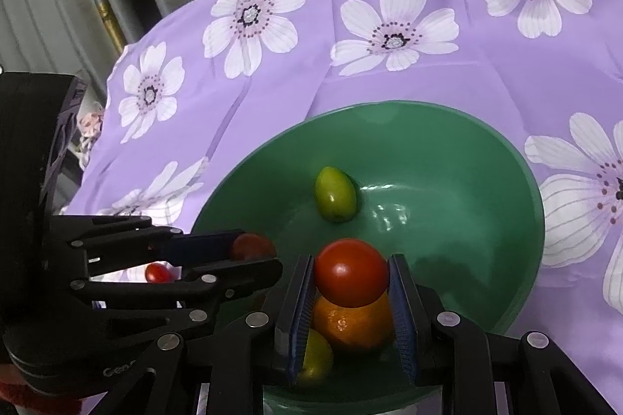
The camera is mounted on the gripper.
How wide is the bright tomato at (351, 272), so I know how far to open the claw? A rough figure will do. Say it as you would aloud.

One inch.

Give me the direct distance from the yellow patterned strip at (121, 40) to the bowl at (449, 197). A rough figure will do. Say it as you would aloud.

Fifty-three inches.

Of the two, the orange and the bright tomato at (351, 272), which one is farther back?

The orange.

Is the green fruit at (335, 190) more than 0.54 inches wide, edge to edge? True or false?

True.

